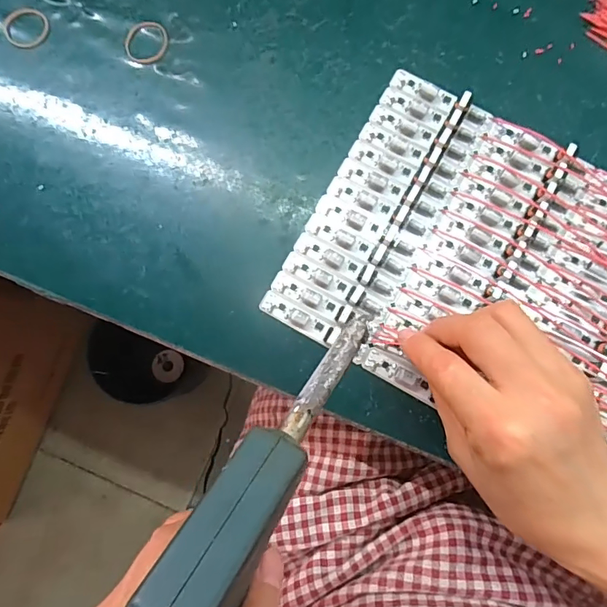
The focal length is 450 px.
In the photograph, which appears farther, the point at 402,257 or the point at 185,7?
the point at 185,7

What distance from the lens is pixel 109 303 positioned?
0.294m

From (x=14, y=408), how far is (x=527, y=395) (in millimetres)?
925

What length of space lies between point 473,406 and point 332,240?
14.0 cm

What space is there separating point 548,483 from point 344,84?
0.884 ft

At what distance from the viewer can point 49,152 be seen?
0.310 meters

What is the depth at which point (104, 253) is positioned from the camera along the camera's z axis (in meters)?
0.299

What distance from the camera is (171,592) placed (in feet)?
0.477

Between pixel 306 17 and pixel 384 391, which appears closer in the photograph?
pixel 384 391

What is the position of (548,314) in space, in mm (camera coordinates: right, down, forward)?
(156, 7, 285)

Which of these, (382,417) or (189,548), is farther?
(382,417)

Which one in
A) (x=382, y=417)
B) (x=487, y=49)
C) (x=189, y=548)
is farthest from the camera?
(x=487, y=49)

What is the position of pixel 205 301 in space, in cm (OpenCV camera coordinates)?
(-6.5, -0.1, 29.6)

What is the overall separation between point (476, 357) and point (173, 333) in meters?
0.185

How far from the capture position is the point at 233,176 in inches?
11.91

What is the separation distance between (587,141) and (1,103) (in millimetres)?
405

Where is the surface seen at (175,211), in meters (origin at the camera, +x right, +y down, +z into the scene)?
(-0.086, -0.061, 0.302)

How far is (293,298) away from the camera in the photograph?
0.291 m

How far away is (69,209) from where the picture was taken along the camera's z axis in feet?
0.997

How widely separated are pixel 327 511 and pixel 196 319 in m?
0.171

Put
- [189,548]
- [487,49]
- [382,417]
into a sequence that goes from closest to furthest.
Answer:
[189,548], [382,417], [487,49]

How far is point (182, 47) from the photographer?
321 mm

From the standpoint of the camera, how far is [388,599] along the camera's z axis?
0.297 m
